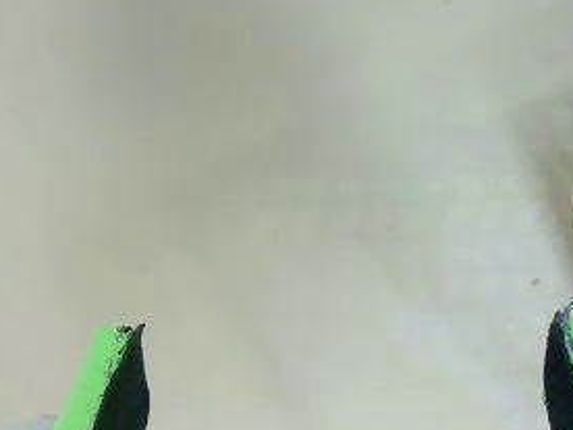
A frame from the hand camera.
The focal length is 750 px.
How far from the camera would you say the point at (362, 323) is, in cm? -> approximately 32.5 cm
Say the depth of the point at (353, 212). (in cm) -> approximately 31.8 cm
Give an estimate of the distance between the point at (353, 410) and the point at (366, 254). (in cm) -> approximately 7.2 cm
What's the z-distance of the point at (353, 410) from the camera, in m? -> approximately 0.331 m
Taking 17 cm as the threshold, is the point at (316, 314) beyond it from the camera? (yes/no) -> yes
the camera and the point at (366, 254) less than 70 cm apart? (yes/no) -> yes
